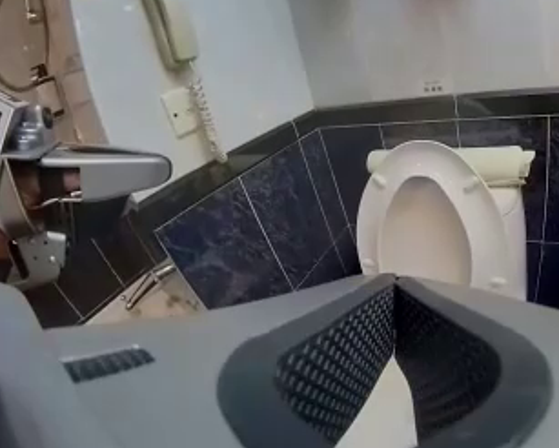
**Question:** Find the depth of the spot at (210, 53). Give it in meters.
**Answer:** about 0.591 meters

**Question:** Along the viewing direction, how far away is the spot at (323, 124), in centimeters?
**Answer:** about 86.2 centimeters

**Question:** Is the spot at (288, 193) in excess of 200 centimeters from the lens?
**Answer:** no

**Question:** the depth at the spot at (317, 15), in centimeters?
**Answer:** about 63.7 centimeters

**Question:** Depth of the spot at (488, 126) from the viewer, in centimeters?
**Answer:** about 49.8 centimeters

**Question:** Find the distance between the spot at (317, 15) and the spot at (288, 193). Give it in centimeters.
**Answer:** about 53.0 centimeters

